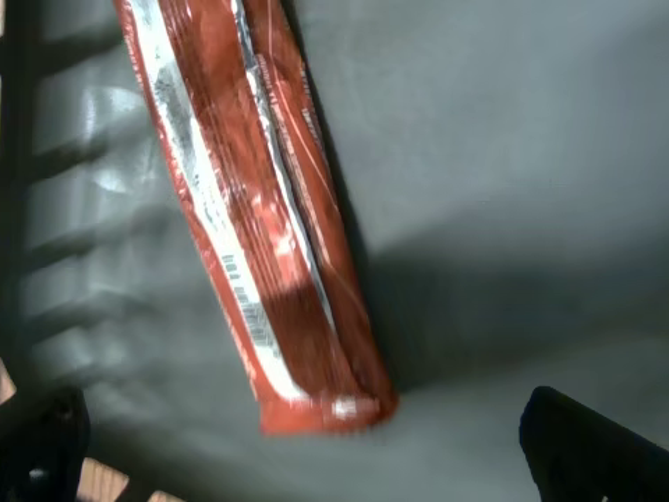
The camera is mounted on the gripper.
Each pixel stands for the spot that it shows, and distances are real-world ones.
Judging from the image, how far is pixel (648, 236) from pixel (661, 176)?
0.015 meters
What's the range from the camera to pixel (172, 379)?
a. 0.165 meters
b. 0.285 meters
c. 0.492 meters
a.
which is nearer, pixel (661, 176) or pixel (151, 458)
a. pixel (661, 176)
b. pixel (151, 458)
a.
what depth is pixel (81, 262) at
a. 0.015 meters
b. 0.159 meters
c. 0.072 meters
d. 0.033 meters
b.
